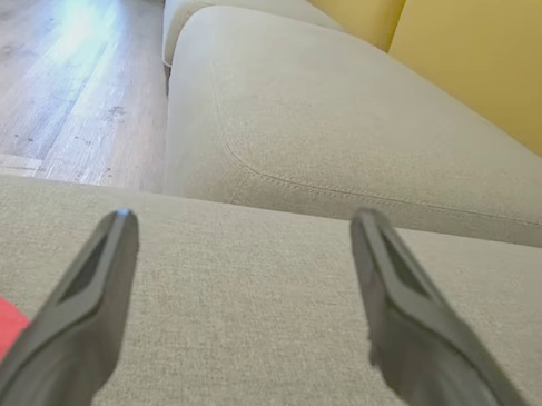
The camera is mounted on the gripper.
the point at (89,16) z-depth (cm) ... 254
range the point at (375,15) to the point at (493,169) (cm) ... 117
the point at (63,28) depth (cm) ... 219
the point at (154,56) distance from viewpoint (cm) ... 217
